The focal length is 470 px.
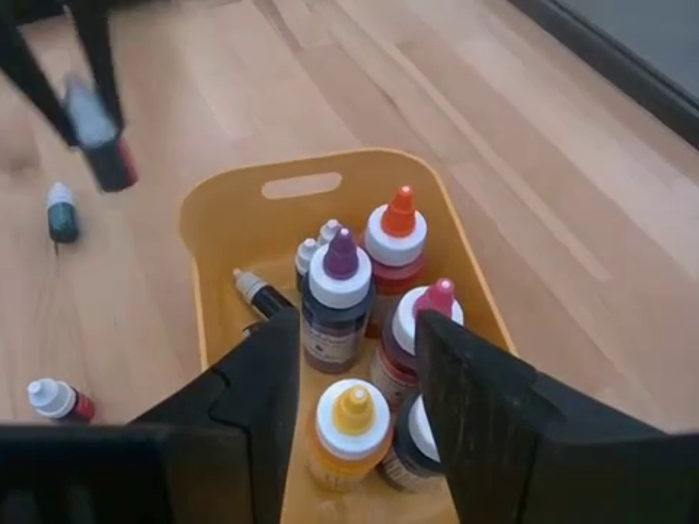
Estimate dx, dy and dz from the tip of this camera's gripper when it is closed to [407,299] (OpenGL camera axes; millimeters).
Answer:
(22, 3, -93)

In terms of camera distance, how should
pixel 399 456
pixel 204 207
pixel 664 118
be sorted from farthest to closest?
pixel 664 118, pixel 204 207, pixel 399 456

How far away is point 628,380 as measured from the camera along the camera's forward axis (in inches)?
11.50

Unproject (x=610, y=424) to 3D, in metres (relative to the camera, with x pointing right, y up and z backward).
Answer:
(0.034, -0.021, -0.064)

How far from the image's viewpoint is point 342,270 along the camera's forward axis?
19.9 cm

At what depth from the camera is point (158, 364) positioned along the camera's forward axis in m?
0.275

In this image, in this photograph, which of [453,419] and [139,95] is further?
[139,95]

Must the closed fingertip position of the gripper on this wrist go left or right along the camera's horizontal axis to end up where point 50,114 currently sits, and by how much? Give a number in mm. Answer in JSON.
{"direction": "left", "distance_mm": 115}

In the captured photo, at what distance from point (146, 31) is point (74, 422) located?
380 mm

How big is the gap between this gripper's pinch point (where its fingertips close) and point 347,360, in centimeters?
15.4

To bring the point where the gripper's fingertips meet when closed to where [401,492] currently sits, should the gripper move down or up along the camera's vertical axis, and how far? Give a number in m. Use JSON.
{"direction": "down", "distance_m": 0.101}

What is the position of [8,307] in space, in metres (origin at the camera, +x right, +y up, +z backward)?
(-0.219, -0.030, -0.287)

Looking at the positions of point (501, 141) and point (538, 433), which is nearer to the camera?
point (538, 433)

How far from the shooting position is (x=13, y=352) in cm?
27.1

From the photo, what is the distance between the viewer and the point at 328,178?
28.1 centimetres

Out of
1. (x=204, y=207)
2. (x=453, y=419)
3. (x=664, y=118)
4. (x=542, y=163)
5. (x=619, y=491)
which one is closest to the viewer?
(x=619, y=491)

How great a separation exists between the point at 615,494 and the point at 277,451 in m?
0.049

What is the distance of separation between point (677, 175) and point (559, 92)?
4.60 inches

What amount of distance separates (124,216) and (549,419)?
33.1 cm

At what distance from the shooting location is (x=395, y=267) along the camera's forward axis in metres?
0.226

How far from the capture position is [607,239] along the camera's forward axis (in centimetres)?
34.8

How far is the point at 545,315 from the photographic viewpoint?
312 mm

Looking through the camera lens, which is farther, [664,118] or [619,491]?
[664,118]

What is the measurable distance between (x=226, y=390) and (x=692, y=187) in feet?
1.394

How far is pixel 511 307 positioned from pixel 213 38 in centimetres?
36.6

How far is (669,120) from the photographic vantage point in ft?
1.357

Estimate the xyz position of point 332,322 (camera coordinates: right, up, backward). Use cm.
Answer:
(-0.8, -2.7, -21.3)
